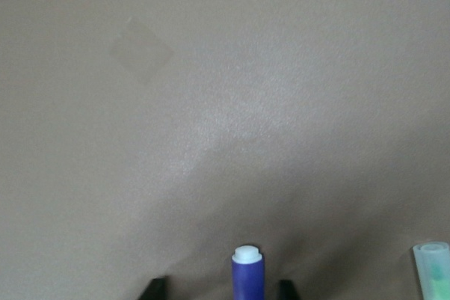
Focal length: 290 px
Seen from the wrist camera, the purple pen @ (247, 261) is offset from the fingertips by 14mm to the right.
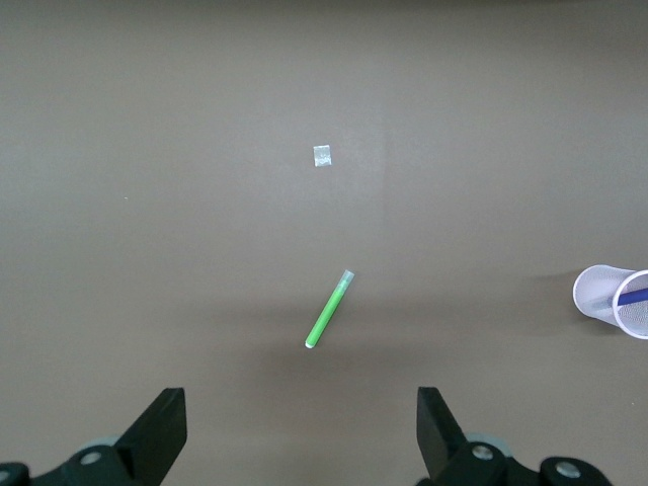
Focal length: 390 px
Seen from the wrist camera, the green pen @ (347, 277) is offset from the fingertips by 40mm to the right.
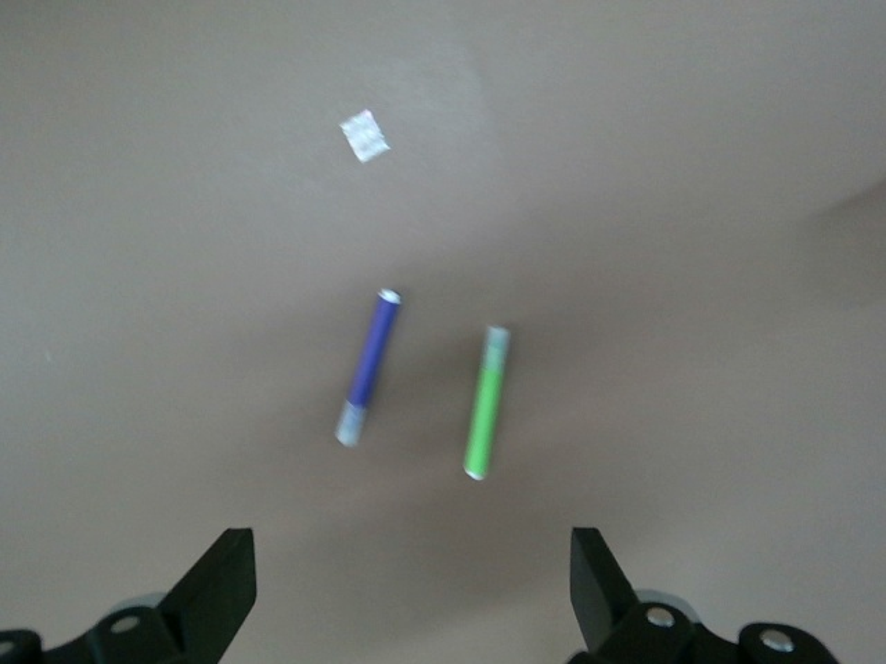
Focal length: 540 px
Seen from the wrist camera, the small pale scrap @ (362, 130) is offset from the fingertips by 52mm to the left.
